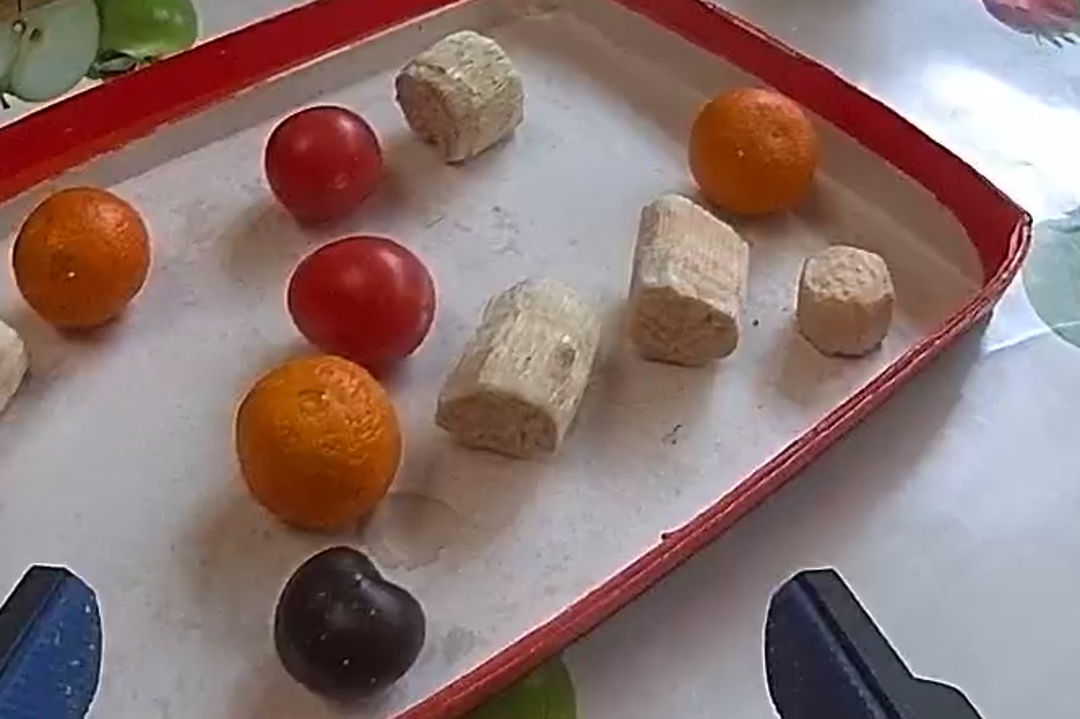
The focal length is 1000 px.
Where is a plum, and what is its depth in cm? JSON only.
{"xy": [349, 624], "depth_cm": 17.2}
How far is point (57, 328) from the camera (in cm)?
25.5
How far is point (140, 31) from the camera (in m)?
0.348
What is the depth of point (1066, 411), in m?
0.216
